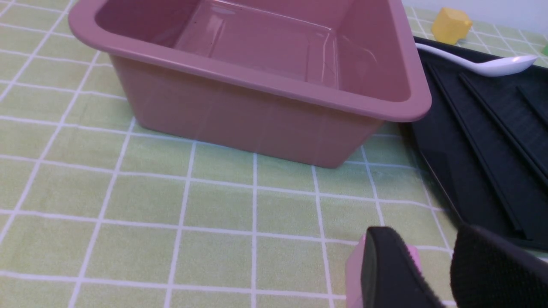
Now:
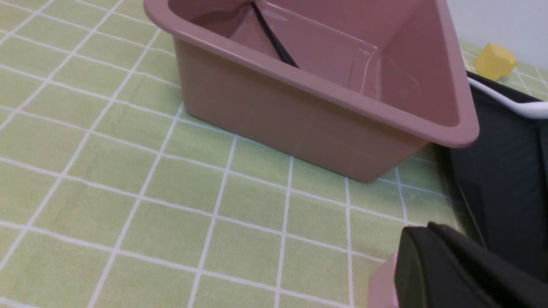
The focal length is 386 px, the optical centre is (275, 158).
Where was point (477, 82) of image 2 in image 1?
[435, 49]
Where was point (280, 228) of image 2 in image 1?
[249, 228]
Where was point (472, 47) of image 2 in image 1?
[428, 14]
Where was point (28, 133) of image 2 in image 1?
out of view
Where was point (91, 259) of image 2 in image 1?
[55, 293]
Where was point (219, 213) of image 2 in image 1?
[185, 223]
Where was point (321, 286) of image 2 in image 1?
[297, 280]
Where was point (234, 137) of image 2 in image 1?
[193, 143]
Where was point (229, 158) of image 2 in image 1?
[190, 166]
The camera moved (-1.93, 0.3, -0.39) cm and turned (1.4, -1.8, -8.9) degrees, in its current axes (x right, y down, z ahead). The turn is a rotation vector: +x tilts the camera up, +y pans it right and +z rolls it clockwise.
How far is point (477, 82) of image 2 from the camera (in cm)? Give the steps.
Same point in image 1: (435, 49)
Lens distortion: small
Corrected for the turn = (435, 49) rotated by (-1.4, 1.8, 8.9) degrees = (463, 85)
Parallax in x = 463 - 477 = -14 px
Pixels from centre = 463 - 275 = 188 px
Depth = (focal length * move right - pixels from centre * move ahead) / parallax = (386 * (-1.93) - 188 * (-0.39)) / (-14) = (-744.98 - (-73.32)) / (-14) = -671.66 / (-14) = 48.0 cm
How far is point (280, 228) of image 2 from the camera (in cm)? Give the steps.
Same point in image 1: (249, 228)
Lens distortion: small
Corrected for the turn = (249, 228) rotated by (-1.4, 1.8, 8.9) degrees = (250, 234)
Parallax in x = 250 - 280 = -30 px
Pixels from centre = 250 - 275 = -25 px
Depth = (focal length * move right - pixels from centre * move ahead) / parallax = (386 * (-1.93) - (-25) * (-0.39)) / (-30) = (-744.98 - 9.75) / (-30) = -754.73 / (-30) = 25.2 cm
